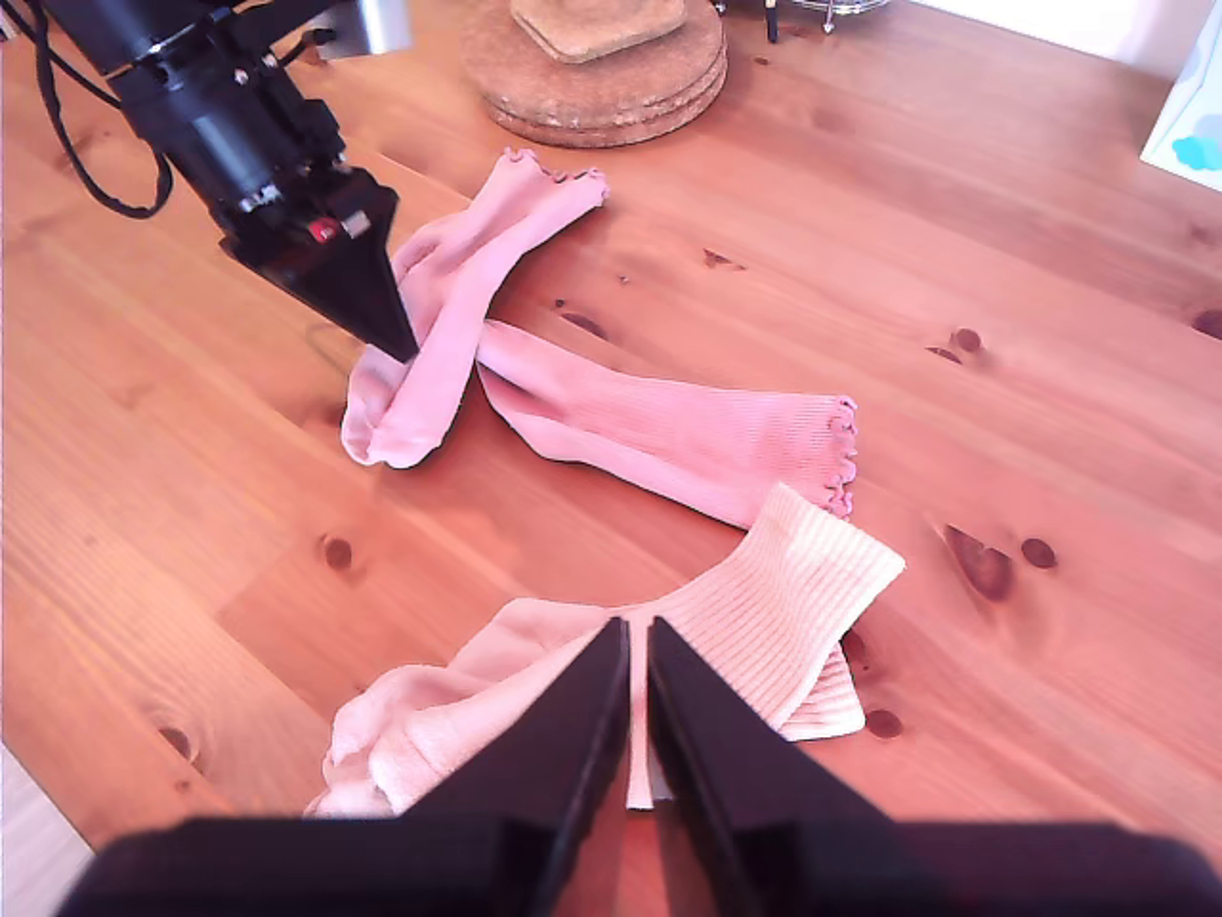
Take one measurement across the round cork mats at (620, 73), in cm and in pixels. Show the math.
True size ≈ 17.0 cm
Opposite edges: (470, 73), (724, 73)
Apparent size = 724 - 470 = 254 px
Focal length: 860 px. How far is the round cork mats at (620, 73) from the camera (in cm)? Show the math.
Depth = focal length · true size / apparent size = 860 · 17.0 / 254 = 57.6 cm
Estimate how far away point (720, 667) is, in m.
0.338
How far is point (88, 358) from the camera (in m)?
0.474
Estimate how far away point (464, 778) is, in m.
0.085
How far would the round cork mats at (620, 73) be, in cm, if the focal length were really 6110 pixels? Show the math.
Depth = focal length · true size / apparent size = 6110 · 17.0 / 254 = 408.9 cm
